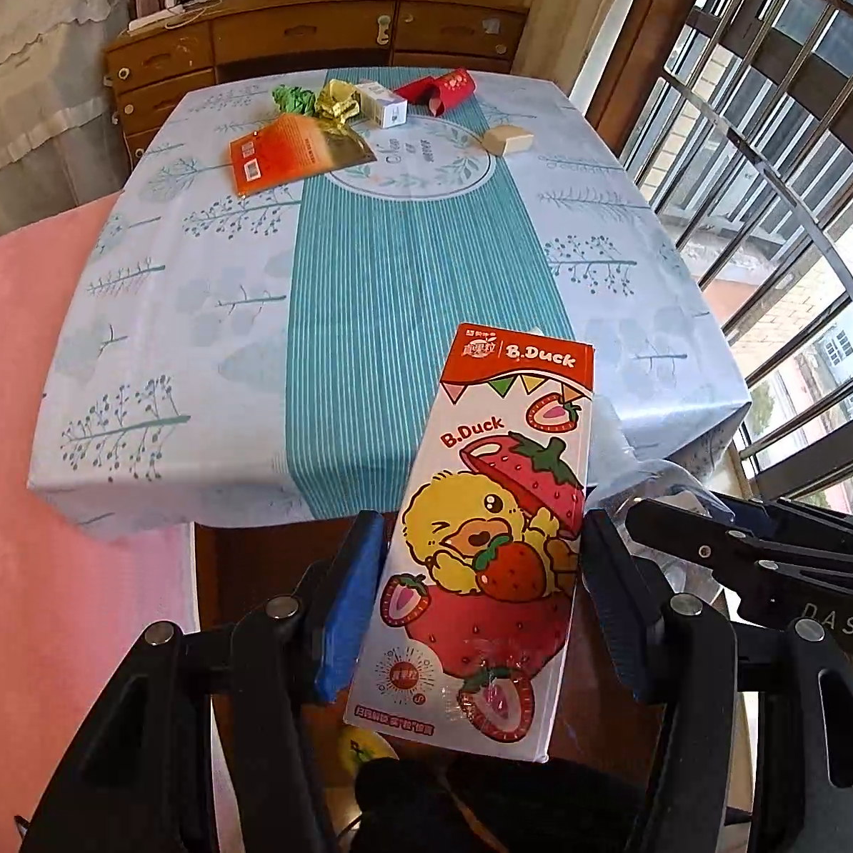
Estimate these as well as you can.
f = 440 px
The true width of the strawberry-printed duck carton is 50 millimetres.
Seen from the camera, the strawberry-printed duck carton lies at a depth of 98 millimetres.
